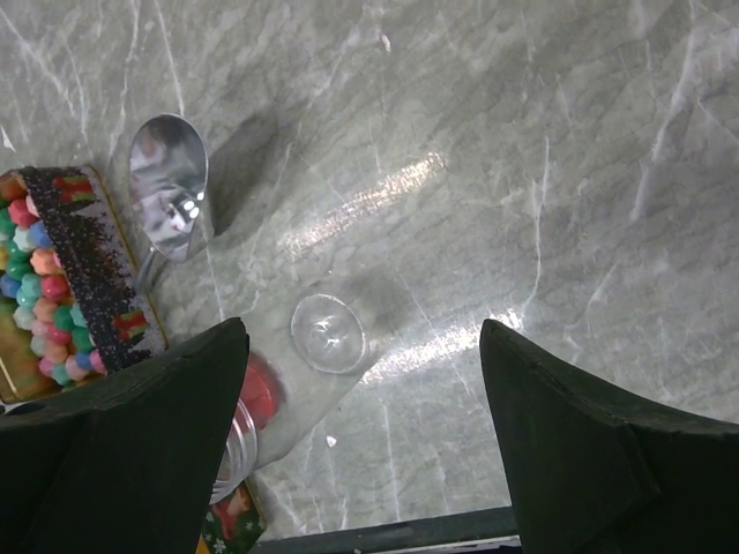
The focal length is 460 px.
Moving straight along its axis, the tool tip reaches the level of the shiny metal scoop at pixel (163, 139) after 6 inches.
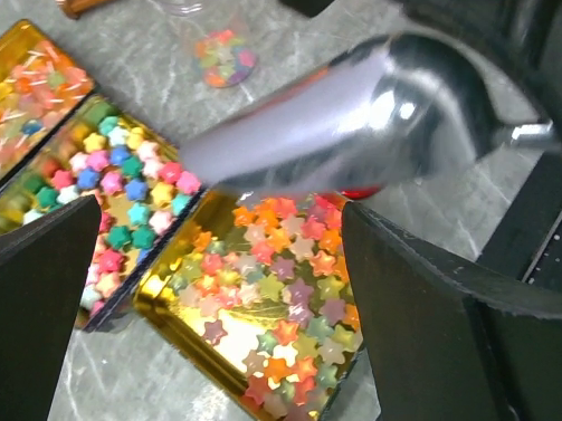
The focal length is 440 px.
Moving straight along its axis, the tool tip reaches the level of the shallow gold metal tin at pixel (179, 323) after 2 inches.
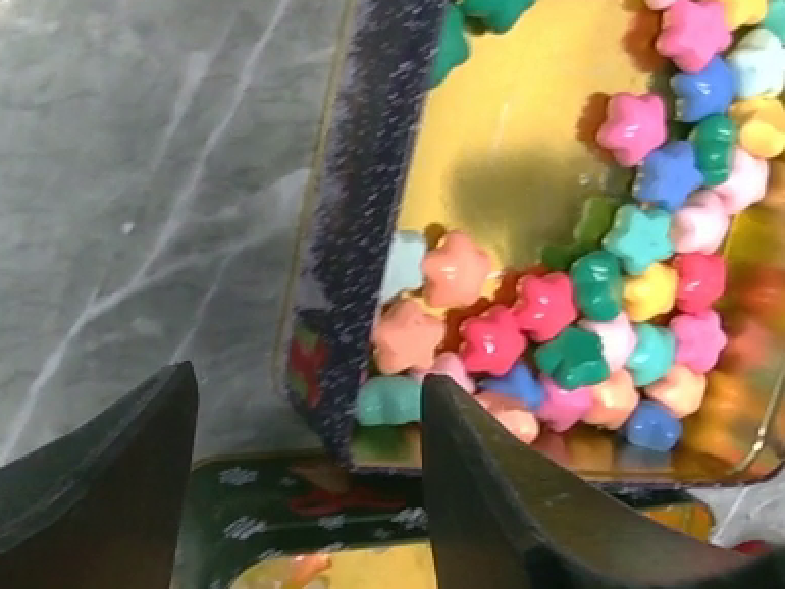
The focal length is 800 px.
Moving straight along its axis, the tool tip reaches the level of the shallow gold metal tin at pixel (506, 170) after 4 inches.
